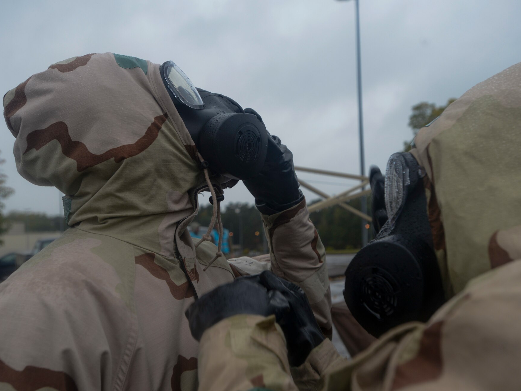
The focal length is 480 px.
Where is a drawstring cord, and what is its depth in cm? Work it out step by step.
Position in the image: (214, 215)
Endpoints: (198, 152), (214, 261)
Size in the image = √((214 − 198)² + (261 − 152)²) = 110 px
Real size ≈ 16.7 cm
Depth = focal length × real size ÷ size in the image = 480 × 16.7 ÷ 110 = 72.9 cm
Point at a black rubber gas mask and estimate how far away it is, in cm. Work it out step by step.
Position in the image: (397, 258)
Endpoints: (384, 331), (411, 156)
Size in the image = √((411 − 384)² + (331 − 156)²) = 177 px
Real size ≈ 18.6 cm
Depth = focal length × real size ÷ size in the image = 480 × 18.6 ÷ 177 = 50.4 cm
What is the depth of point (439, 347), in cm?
36.9
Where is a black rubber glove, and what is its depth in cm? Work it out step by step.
Position in the image: (275, 178)
Endpoints: (253, 110), (279, 211)
Size in the image = √((279 − 253)² + (211 − 110)²) = 104 px
Real size ≈ 17.7 cm
Depth = focal length × real size ÷ size in the image = 480 × 17.7 ÷ 104 = 81.7 cm
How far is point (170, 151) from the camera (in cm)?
67.4
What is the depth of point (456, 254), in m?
0.44
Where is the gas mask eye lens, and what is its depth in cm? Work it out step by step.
Position in the image: (396, 185)
Endpoints: (391, 225), (398, 153)
Size in the image = √((398 − 391)² + (225 − 153)²) = 72 px
Real size ≈ 7.8 cm
Depth = focal length × real size ÷ size in the image = 480 × 7.8 ÷ 72 = 52.0 cm
